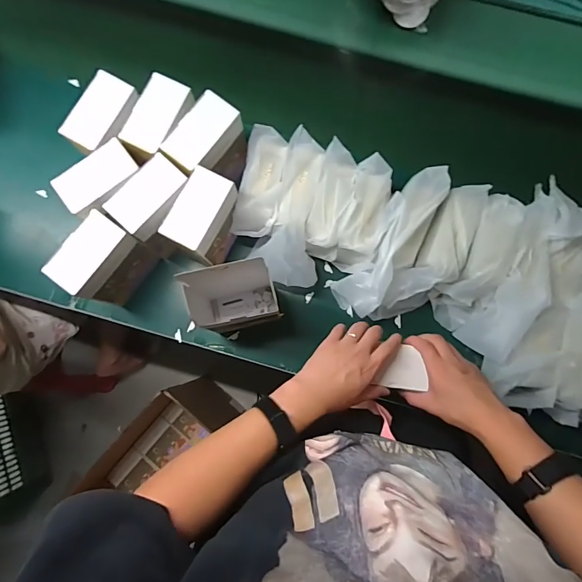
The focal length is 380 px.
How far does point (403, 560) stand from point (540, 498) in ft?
0.810

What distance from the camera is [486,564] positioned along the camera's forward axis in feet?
0.890

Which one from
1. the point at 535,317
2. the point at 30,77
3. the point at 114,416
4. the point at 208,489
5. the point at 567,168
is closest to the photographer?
the point at 208,489

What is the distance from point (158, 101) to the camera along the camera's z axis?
1.958ft

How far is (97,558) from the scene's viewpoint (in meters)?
0.300

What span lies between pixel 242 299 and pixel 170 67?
19.54 inches

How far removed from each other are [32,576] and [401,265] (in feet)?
1.896

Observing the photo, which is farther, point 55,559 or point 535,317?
point 535,317

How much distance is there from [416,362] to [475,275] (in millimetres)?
192

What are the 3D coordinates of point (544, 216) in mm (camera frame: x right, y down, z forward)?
(394, -115, 601)

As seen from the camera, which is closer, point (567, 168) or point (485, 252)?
point (485, 252)

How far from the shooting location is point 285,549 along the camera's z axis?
299 millimetres

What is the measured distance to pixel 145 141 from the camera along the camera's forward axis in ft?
1.931

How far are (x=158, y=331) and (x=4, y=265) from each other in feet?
1.097

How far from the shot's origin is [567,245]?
0.617 metres

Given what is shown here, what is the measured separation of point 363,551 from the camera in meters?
0.287

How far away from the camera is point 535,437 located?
0.447 metres

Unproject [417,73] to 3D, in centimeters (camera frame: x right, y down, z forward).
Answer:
(30.2, -52.1, 93.0)

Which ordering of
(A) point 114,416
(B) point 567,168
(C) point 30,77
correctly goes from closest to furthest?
(C) point 30,77, (B) point 567,168, (A) point 114,416

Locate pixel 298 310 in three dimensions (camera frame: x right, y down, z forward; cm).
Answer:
(1.4, 3.8, 72.4)

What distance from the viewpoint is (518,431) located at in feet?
1.486

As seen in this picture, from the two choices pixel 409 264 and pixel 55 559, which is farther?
pixel 409 264

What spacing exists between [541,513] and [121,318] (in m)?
0.692
